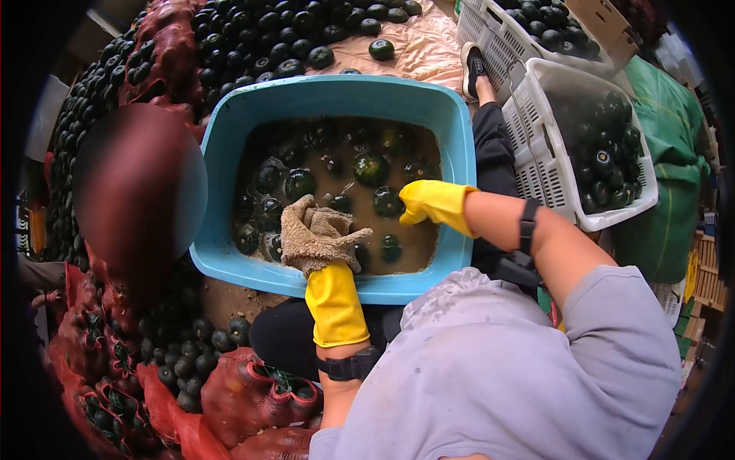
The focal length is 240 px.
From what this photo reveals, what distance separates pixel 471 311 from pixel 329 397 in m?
0.25

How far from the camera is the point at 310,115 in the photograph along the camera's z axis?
547mm

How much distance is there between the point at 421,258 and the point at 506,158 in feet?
1.09

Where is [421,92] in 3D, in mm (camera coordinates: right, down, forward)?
(111, -321, 492)

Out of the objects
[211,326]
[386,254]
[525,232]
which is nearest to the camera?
[525,232]

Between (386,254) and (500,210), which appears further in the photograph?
(386,254)

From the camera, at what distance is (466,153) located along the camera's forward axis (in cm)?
41.6

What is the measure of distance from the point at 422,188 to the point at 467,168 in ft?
0.32

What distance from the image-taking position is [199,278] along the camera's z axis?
27.64 inches

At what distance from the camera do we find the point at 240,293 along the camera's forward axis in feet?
2.37

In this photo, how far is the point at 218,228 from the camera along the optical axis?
489mm

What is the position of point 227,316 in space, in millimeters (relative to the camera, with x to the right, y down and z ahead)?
(-547, 334, 701)

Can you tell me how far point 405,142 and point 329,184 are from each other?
8.49 inches

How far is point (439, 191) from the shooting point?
384 mm

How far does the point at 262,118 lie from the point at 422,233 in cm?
51.4

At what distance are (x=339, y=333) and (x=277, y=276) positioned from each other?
228 millimetres

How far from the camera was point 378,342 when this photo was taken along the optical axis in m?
0.37

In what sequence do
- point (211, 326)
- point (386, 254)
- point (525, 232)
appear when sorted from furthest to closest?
point (211, 326) > point (386, 254) > point (525, 232)

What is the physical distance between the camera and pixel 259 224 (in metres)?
0.55

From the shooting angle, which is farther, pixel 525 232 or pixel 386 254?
pixel 386 254

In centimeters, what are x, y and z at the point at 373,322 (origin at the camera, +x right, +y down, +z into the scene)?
(-0.3, 18.1, 41.4)

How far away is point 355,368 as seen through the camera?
30.0 cm
